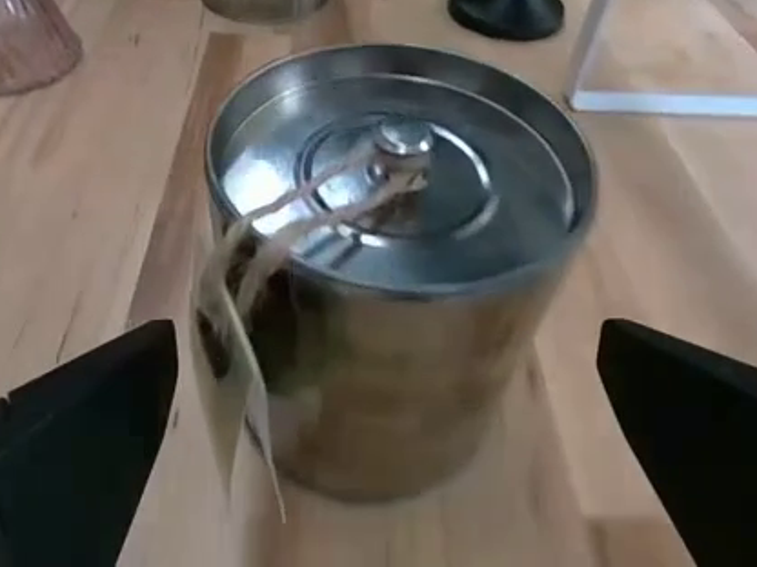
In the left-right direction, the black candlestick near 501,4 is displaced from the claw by 0.08 metres to the right.
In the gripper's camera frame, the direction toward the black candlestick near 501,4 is up.
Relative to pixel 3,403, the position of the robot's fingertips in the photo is higher.
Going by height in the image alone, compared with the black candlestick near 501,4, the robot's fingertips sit lower.
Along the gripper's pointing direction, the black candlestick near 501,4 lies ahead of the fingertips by 0.26 metres.
